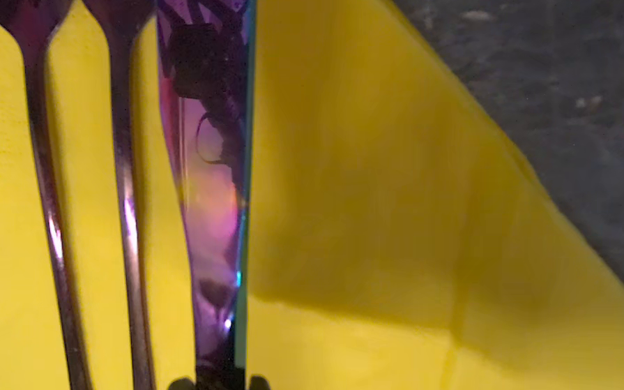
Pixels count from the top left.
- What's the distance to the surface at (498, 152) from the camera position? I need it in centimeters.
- 9.8 centimetres.
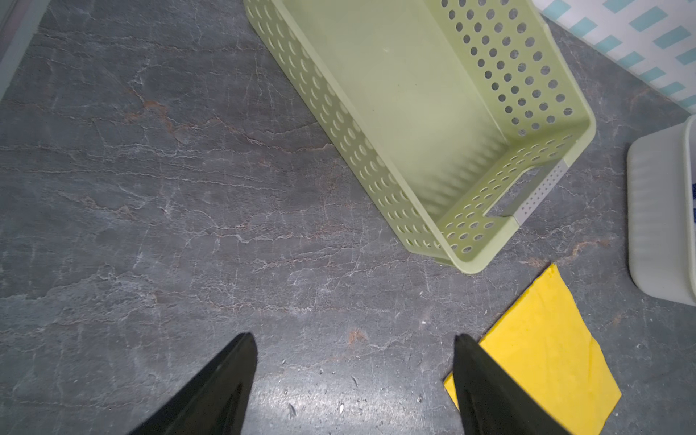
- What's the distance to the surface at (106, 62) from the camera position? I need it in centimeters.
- 19.6 centimetres.
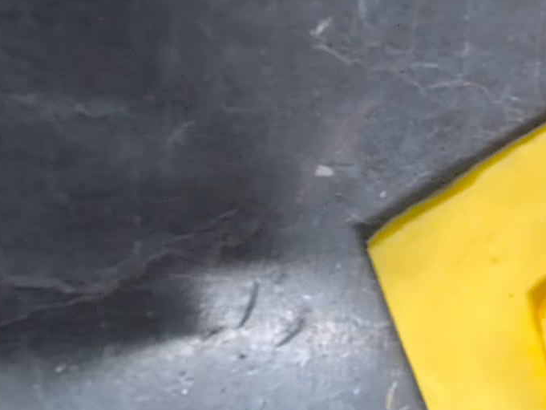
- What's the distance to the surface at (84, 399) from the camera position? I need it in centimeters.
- 11.5 centimetres.
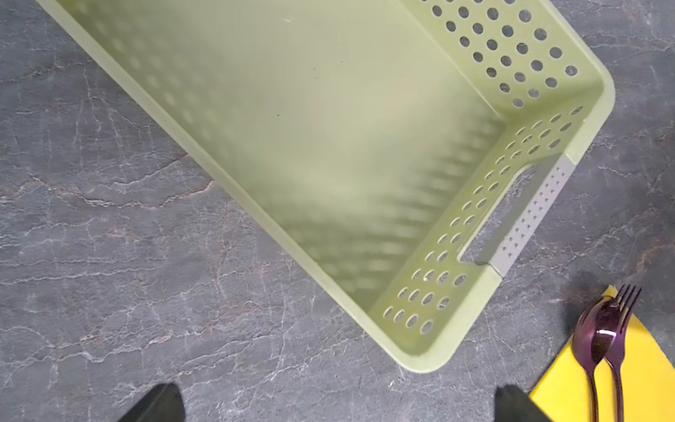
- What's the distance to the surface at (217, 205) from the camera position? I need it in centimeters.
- 24.7 centimetres.
